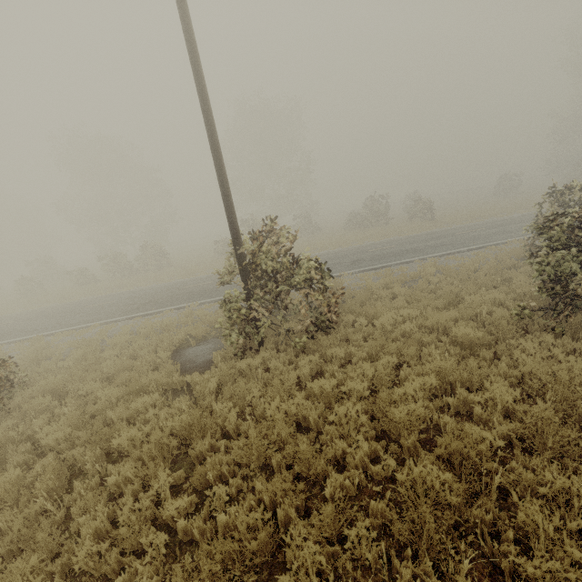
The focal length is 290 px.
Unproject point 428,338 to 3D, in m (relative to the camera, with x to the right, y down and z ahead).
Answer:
(3.45, 1.20, 7.29)

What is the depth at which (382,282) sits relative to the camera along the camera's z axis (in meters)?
11.8

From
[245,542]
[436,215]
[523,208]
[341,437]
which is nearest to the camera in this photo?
[245,542]

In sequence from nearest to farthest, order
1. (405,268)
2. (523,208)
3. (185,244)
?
(405,268) < (523,208) < (185,244)

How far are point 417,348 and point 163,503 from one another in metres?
5.68

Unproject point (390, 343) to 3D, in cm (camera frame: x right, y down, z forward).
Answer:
(248, 130, 725)

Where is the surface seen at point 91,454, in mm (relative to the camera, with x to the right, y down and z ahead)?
(-3757, 3072, 5477)

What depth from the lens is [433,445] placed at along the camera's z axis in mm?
4738

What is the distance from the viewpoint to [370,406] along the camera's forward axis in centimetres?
522

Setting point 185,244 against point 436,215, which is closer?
point 436,215

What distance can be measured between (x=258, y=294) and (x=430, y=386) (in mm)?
4847

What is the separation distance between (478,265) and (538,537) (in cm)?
1162

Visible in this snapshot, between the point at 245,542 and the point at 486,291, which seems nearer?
the point at 245,542

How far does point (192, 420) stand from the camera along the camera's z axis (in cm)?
577

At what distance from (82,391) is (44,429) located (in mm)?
1409

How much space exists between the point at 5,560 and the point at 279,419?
424 cm

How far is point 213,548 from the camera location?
3.28m

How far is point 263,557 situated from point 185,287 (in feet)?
51.5

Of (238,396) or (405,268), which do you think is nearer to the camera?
(238,396)

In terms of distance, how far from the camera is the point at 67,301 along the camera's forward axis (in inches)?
846

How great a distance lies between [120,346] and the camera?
1031cm

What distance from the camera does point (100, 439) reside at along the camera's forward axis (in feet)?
19.8
